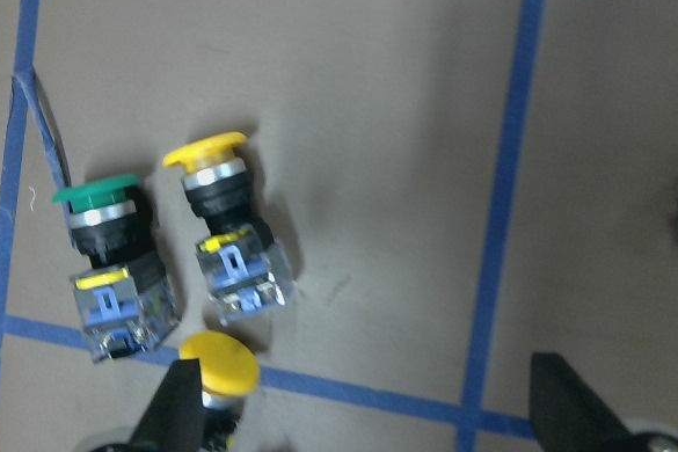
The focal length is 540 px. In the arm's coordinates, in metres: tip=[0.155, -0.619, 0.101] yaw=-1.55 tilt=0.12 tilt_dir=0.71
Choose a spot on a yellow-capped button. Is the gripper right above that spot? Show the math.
Yellow-capped button: at (230, 370)
Spot straight below the gripper: (363, 290)
Gap right in the picture ~ -0.060 m
Gap up in the picture ~ -0.030 m
Picture right, in the arm's axes = (cos(yaw), sin(yaw)) = (cos(-1.55), sin(-1.55)) = (0.021, -1.000)
Picture up, in the arm's axes = (-sin(yaw), cos(yaw)) = (1.000, 0.021)
Move = gap right * picture right + gap up * picture up = -0.060 * (0.021, -1.000) + (-0.030) * (1.000, 0.021) = (-0.031, 0.059) m
Target = tip + move = (0.155, -0.619) + (-0.031, 0.059) = (0.124, -0.560) m
Distance to move = sqrt((-0.031)**2 + 0.059**2) = 0.067 m
Lined up (within 0.02 m)? 0.067 >= 0.02, so no
